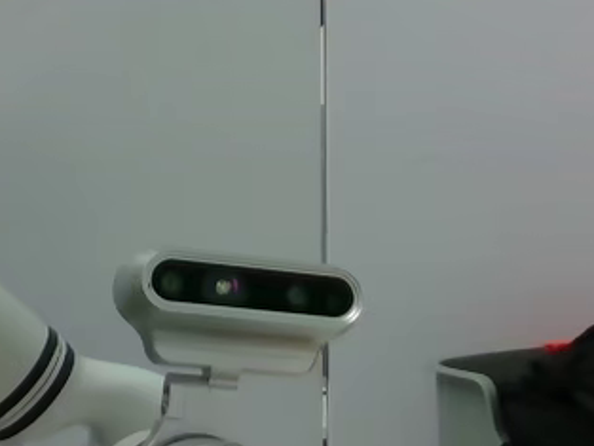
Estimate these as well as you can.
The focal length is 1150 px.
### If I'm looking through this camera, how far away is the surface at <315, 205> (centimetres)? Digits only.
84.8

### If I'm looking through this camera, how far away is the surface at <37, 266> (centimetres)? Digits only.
82.7

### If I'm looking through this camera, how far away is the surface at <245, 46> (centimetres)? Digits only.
83.3

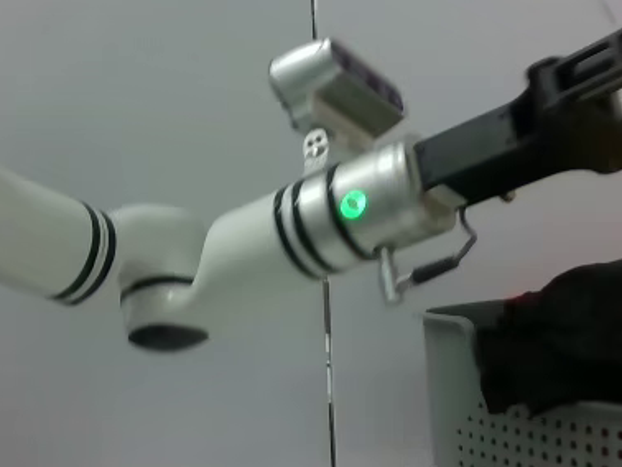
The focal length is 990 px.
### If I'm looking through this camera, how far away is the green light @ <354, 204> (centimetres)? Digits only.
52.0

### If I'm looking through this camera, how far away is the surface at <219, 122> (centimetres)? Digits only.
82.9

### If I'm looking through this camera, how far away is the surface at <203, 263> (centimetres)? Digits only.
56.2

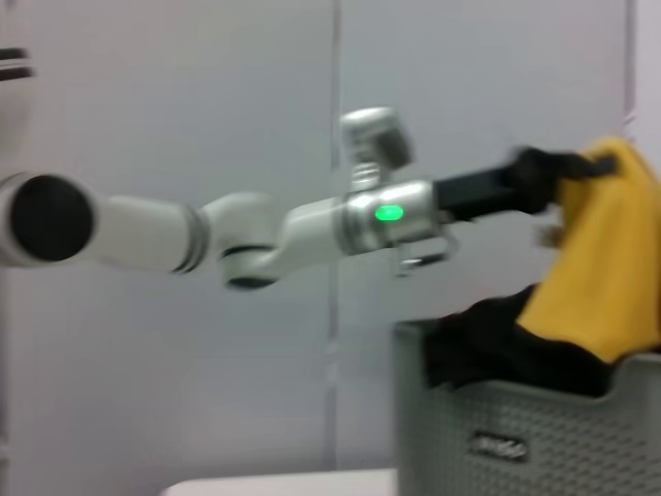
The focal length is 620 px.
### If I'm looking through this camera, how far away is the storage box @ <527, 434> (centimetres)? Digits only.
53.4

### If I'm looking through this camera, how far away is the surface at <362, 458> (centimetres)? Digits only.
85.4

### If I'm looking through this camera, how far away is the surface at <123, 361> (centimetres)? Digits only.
80.9

